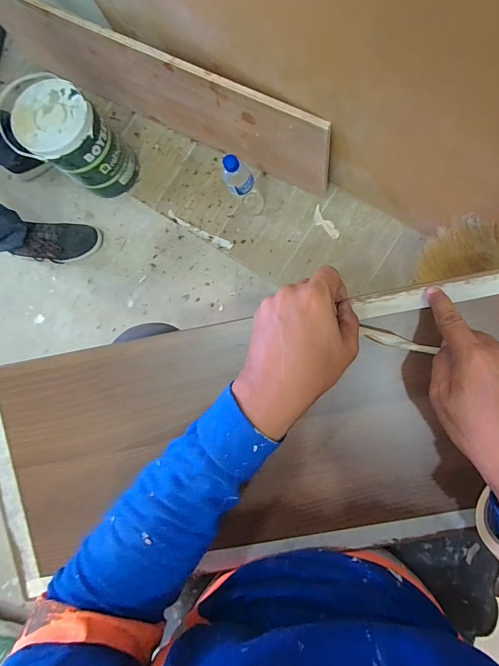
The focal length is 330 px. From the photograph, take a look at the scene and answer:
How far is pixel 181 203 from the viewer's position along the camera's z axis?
927 mm

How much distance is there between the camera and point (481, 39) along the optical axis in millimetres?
329

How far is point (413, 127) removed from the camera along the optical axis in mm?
459

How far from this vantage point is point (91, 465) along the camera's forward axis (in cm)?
41.4

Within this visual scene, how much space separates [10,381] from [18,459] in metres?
0.090

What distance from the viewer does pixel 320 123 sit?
598 mm

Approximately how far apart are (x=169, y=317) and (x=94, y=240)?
0.311 meters

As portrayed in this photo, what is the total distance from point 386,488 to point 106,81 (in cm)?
109.7

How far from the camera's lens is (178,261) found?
0.914 meters

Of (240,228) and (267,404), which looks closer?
(267,404)

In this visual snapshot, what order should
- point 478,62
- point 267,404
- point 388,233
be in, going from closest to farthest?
point 267,404 → point 478,62 → point 388,233

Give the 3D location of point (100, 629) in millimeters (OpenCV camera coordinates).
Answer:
(-101, 210, 274)

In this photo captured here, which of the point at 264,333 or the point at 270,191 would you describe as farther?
the point at 270,191

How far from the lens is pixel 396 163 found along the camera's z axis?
0.571m

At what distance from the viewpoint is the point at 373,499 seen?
34.8cm

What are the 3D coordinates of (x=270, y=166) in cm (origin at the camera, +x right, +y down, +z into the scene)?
(6.1, -43.0, 83.0)

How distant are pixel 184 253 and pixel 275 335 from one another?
2.325 feet

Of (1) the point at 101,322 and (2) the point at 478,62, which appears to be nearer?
(2) the point at 478,62

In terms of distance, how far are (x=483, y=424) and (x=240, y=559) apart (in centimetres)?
29.5

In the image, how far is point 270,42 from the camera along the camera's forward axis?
533 millimetres

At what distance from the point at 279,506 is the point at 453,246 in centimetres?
61.5

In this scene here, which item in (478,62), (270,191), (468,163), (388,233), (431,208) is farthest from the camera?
(270,191)

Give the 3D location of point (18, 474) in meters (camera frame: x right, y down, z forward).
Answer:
(-0.248, 0.153, 0.429)
